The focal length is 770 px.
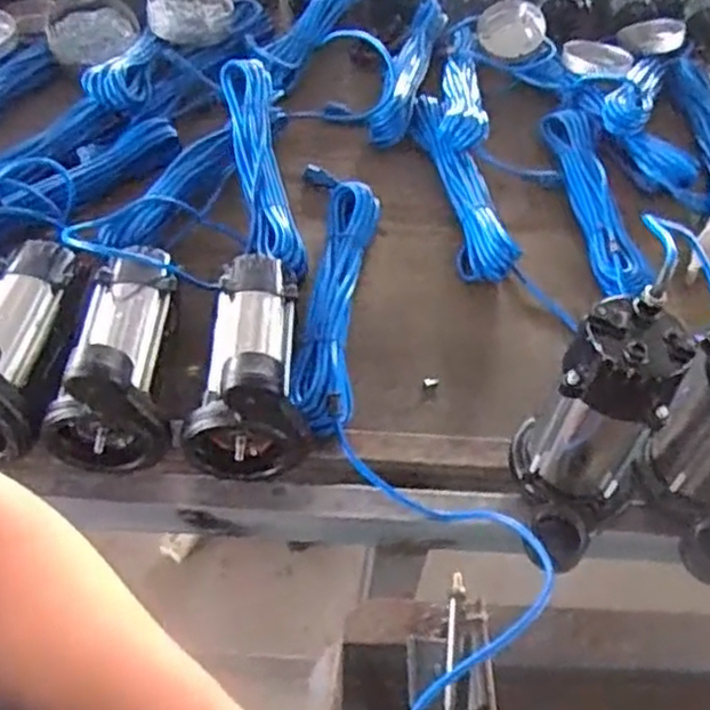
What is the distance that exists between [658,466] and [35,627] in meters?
0.633

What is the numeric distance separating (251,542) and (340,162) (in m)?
0.810

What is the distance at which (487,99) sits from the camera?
1.223m

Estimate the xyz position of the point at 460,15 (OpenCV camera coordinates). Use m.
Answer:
(0.186, -0.607, 1.323)

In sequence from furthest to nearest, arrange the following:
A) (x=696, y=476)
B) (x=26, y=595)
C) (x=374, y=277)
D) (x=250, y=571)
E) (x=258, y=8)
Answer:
(x=250, y=571) → (x=258, y=8) → (x=374, y=277) → (x=696, y=476) → (x=26, y=595)

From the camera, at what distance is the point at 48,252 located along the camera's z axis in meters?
0.856

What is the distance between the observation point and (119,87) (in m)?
1.059

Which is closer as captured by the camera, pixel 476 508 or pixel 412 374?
pixel 476 508

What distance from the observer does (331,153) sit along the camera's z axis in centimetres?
111.4

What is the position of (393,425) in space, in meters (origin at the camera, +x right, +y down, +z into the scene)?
(0.040, 0.073, 0.851)

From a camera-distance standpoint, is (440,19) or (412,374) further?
(440,19)

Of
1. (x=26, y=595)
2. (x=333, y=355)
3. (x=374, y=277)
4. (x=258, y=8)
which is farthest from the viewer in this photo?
(x=258, y=8)

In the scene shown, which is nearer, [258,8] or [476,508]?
[476,508]

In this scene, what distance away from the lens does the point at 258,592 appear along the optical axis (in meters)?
1.492

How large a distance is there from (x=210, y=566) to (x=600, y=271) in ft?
3.184

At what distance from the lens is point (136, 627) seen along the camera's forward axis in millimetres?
442

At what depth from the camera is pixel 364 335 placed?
0.915 metres

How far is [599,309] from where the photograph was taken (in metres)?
0.654

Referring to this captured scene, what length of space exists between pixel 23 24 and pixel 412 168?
2.475ft

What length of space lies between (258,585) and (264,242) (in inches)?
31.34

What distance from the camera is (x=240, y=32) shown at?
1242mm

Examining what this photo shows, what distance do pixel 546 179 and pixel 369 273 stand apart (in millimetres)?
312

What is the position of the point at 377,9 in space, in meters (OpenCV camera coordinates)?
(0.039, -0.641, 1.370)
